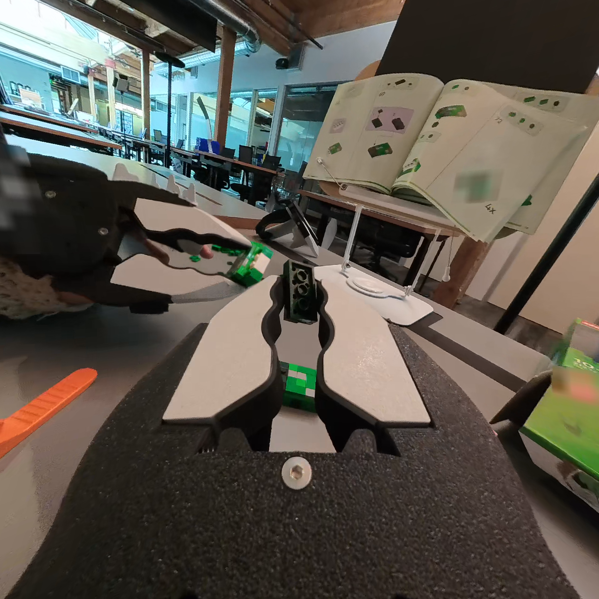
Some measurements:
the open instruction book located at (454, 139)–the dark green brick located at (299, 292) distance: 1.2 ft
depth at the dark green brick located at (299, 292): 0.4 ft
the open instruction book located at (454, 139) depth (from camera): 1.1 ft
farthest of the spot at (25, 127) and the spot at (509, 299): the spot at (509, 299)
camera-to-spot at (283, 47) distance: 15.6 ft
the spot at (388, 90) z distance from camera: 1.3 ft
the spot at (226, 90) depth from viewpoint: 14.8 ft
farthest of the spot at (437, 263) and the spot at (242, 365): the spot at (437, 263)
